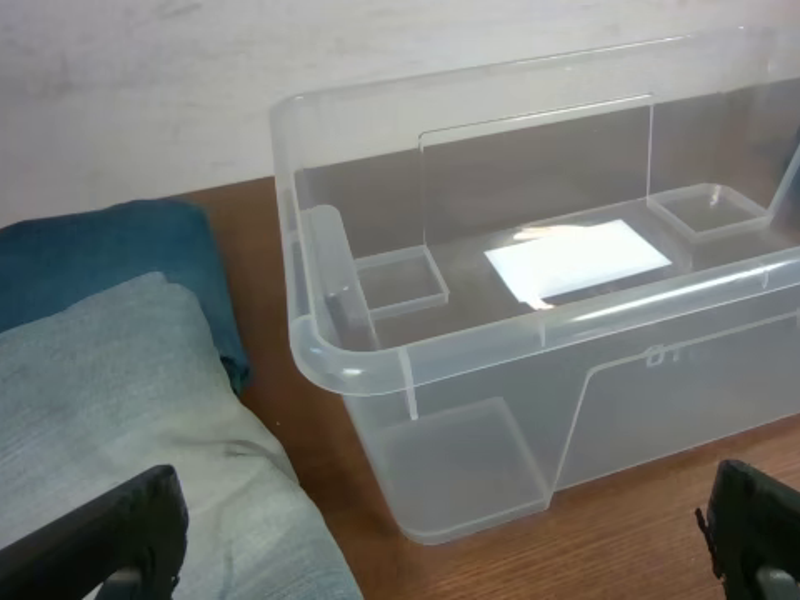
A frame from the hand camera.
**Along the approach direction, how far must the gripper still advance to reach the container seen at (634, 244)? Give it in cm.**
34cm

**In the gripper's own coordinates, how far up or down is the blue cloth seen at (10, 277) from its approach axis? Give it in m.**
down 0.07m

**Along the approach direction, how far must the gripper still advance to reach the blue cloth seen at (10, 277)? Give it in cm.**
25cm

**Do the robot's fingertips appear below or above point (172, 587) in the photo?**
above

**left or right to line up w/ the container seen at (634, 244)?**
right

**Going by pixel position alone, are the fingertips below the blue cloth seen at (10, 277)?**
yes

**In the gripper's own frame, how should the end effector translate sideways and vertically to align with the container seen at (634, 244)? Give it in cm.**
right 15cm, down 8cm

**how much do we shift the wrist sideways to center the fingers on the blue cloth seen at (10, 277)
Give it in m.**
left 0.29m

